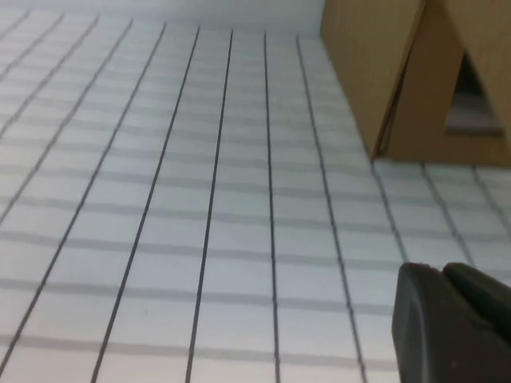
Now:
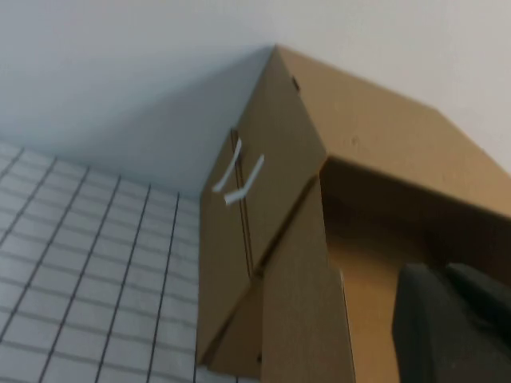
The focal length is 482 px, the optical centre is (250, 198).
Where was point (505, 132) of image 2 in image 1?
out of view
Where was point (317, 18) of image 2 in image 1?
out of view
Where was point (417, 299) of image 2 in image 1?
on the gripper
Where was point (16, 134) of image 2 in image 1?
[122, 6]
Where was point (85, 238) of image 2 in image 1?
[215, 75]
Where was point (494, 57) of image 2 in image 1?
out of view
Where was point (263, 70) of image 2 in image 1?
out of view
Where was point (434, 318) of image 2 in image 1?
on the gripper
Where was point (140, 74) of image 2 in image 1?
out of view
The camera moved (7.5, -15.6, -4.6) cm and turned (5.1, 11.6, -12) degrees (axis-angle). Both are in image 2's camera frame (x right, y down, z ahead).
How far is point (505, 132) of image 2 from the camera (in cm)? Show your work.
In image 1: out of view, so can't triangulate
Depth ~ 70.5 cm
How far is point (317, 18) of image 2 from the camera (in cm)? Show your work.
In image 1: out of view, so can't triangulate
Depth ~ 59.9 cm
